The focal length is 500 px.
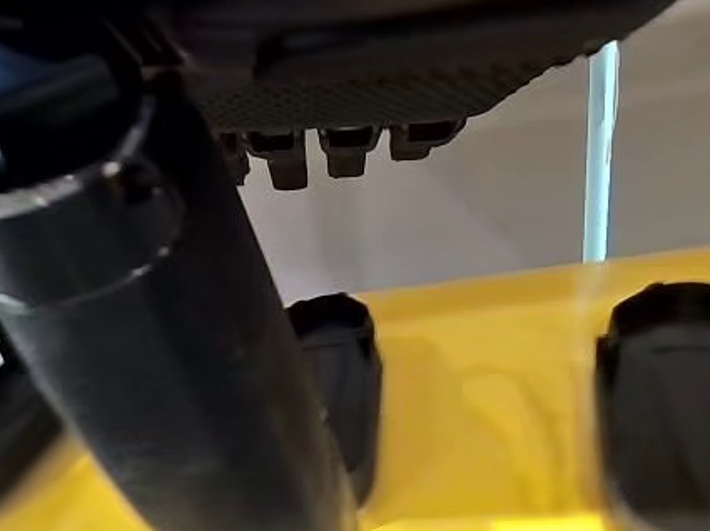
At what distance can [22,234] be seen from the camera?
4.9 centimetres

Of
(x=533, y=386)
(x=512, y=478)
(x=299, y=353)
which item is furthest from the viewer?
(x=533, y=386)

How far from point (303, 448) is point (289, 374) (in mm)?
12

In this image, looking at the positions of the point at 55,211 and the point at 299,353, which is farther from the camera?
the point at 299,353

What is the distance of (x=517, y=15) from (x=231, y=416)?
5.7cm

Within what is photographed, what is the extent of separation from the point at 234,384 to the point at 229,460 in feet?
0.04

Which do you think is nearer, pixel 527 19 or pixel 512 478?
pixel 527 19

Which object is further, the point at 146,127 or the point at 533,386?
the point at 533,386

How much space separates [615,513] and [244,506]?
10.26 inches

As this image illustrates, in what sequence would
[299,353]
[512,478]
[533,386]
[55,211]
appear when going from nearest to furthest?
[55,211] < [299,353] < [512,478] < [533,386]

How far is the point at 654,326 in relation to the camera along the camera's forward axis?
37.9 centimetres

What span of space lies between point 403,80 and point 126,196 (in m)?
0.04

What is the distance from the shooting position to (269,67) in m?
0.06

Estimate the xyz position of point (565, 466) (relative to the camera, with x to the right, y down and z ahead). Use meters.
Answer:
(0.127, 0.122, 0.313)

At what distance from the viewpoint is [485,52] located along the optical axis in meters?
0.06

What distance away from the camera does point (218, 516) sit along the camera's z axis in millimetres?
66

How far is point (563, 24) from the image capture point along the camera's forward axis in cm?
6.1

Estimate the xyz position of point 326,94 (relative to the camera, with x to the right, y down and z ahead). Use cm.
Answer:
(-0.4, -2.5, 7.6)

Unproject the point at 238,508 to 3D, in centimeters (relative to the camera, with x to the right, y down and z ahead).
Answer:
(-1.6, 3.4, 6.7)

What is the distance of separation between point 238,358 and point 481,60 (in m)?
0.05

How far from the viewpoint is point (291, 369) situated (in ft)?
0.23

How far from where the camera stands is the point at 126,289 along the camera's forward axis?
52 millimetres

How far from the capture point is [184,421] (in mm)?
59
